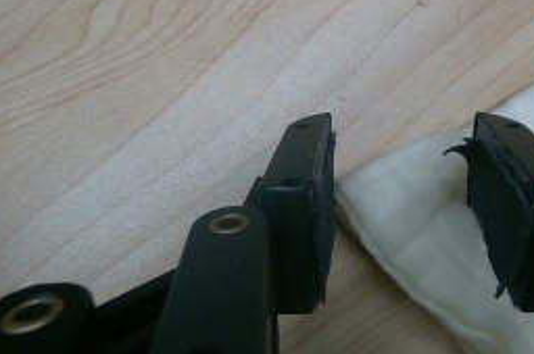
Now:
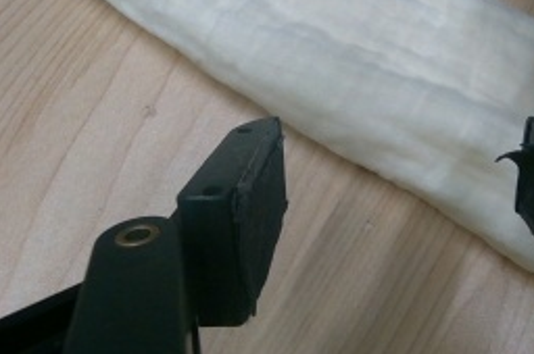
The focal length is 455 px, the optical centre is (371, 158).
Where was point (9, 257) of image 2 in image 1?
[264, 77]
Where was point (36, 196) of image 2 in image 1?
[302, 35]
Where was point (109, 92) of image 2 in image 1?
out of view
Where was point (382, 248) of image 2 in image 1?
out of view
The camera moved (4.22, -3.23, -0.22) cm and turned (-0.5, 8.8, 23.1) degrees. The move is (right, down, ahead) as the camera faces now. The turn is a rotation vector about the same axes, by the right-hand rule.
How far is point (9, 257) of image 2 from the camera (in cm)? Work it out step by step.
Match in image 1: (264, 77)
Lens distortion: small
Without the rotation = (264, 77) rotated by (0.5, -8.8, -23.1) degrees = (163, 134)
Shift in x = 163 - 9 = 154 px
Pixels from centre = 163 - 371 = -208 px
Depth = (focal length * move right - pixels from centre * move ahead) / shift = (455 * 4.22 - (-208) * (-0.22)) / 154 = (1920.1 - 45.76) / 154 = 1874.34 / 154 = 12.2 cm
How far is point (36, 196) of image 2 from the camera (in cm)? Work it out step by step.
Match in image 1: (302, 35)
Lens distortion: small
Without the rotation = (302, 35) rotated by (0.5, -8.8, -23.1) degrees = (183, 78)
Shift in x = 183 - 36 = 147 px
Pixels from centre = 183 - 371 = -188 px
Depth = (focal length * move right - pixels from centre * move ahead) / shift = (455 * 4.22 - (-188) * (-0.22)) / 147 = (1920.1 - 41.36) / 147 = 1878.74 / 147 = 12.8 cm
